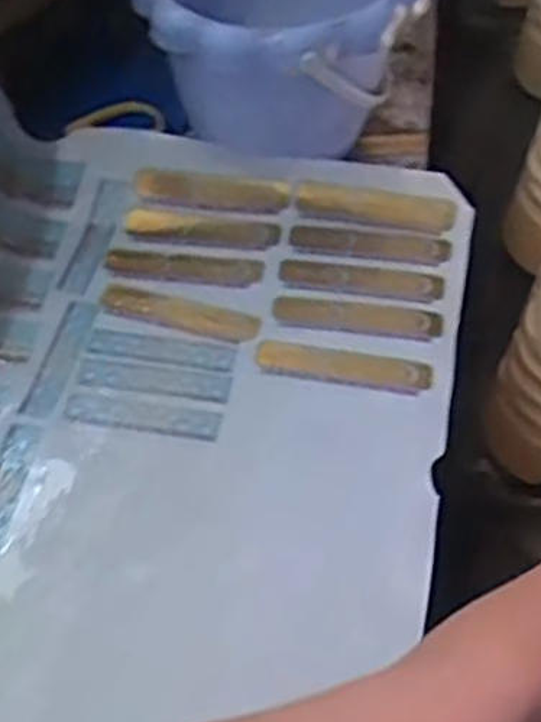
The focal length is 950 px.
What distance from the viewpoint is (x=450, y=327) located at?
0.54 m

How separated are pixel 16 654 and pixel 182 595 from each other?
8.1 cm

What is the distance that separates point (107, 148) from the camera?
59.7 cm

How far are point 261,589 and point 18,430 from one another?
0.16 metres

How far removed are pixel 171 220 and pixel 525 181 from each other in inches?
16.57

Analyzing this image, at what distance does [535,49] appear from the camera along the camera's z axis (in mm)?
1042

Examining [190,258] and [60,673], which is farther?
[190,258]

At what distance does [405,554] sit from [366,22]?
267mm

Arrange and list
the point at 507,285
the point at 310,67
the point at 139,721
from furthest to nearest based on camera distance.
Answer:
the point at 507,285, the point at 310,67, the point at 139,721

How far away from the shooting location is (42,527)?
44.9 centimetres

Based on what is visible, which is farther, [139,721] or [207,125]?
[207,125]

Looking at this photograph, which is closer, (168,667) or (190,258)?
(168,667)

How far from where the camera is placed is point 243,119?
550mm

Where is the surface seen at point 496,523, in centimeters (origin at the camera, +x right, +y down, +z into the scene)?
(18.1, 13.2, 77.1)

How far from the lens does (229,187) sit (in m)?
0.59

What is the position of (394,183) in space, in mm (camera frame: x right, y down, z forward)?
(70, -100, 585)

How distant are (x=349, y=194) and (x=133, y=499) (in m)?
0.23

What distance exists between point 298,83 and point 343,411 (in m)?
0.17

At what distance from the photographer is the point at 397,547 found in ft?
1.47

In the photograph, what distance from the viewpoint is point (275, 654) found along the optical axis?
412 millimetres

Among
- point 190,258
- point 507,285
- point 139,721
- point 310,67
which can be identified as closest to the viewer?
point 139,721

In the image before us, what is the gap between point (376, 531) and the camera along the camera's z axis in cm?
45.5

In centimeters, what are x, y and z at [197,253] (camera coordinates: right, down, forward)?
(-4.4, -6.0, 56.6)
